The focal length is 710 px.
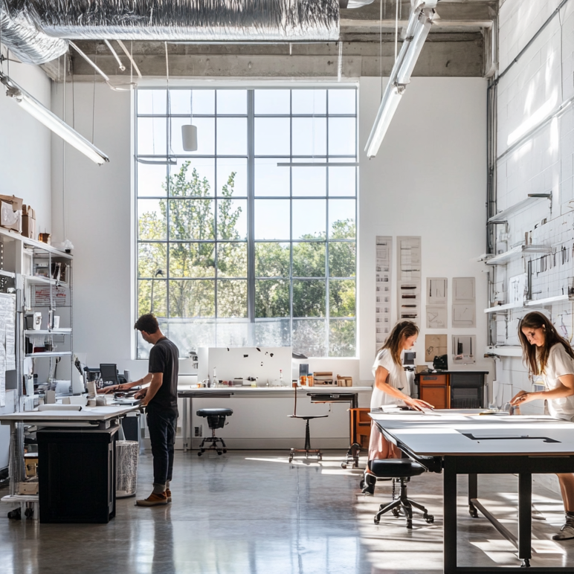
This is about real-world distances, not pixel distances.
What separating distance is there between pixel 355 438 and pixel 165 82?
214 inches

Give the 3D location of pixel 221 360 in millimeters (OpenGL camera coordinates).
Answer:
(-839, -946, -9142)

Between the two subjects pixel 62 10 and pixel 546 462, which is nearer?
pixel 546 462

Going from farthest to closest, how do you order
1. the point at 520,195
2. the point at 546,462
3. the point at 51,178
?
the point at 51,178 → the point at 520,195 → the point at 546,462

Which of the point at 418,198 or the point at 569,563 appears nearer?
the point at 569,563

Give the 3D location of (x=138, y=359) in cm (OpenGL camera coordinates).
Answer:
(-200, -98, -958)

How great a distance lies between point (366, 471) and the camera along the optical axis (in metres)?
6.55

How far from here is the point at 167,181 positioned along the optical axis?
998 centimetres

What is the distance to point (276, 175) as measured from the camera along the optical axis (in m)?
9.93

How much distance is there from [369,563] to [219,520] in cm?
149

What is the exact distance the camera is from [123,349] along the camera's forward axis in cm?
956

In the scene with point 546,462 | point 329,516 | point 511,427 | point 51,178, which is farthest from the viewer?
point 51,178

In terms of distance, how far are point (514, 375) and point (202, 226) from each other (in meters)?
4.59

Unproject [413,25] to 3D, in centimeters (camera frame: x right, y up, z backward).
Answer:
(87, 179, -493)

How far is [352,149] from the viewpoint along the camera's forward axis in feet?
32.7

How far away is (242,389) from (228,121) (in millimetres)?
3778

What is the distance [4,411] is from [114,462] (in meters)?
2.02

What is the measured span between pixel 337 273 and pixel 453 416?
4842mm

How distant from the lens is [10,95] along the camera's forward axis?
18.7 feet

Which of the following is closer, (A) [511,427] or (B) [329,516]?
(A) [511,427]

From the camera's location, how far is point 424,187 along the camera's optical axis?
961cm

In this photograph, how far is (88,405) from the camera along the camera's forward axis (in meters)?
5.72

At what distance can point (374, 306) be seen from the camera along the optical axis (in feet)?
31.0
